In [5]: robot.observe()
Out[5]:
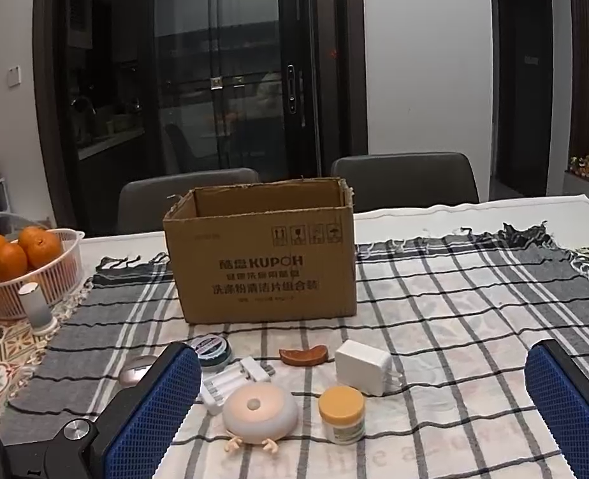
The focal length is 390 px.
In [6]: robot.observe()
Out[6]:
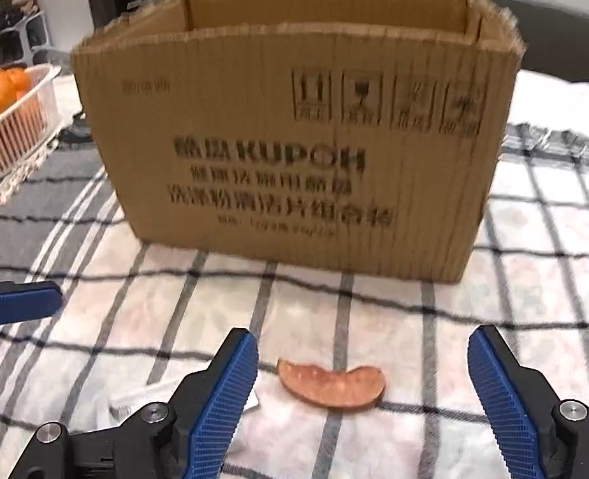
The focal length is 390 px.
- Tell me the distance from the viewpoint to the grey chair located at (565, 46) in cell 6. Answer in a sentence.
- The camera is 47.4 cm from the grey chair located at (565, 46) in cell 6.
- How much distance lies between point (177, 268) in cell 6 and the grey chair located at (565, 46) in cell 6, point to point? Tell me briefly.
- 65.1 cm
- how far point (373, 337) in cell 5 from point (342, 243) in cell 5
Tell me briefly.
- Roughly 12.0 cm.
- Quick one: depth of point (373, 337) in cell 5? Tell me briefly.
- 46.0 cm from the camera.
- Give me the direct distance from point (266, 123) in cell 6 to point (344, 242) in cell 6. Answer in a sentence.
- It comes to 8.4 cm.
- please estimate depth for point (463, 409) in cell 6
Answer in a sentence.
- I'd say 17.4 cm.
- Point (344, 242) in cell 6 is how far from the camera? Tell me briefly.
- Estimated at 22.5 cm.
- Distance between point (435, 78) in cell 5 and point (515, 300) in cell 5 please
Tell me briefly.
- Around 133.9 cm, point to point.
